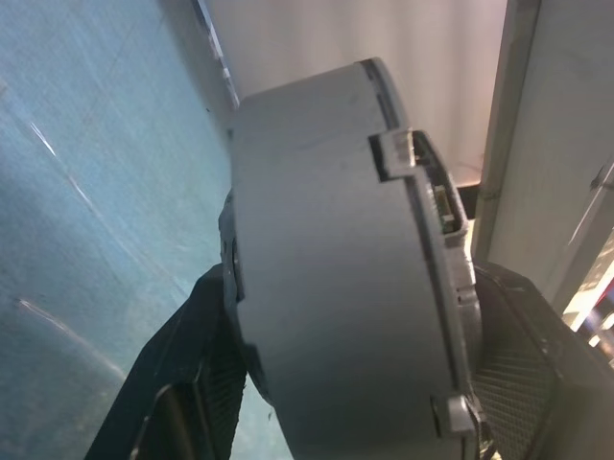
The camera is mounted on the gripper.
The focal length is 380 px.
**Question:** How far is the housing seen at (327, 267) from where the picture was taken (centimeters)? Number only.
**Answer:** 6.1

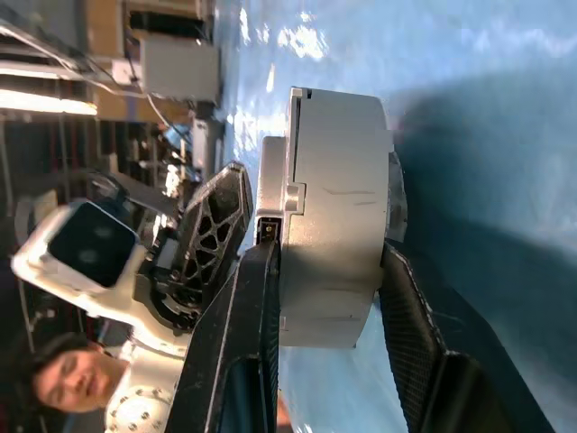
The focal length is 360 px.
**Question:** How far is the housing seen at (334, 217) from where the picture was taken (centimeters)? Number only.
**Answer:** 8.7

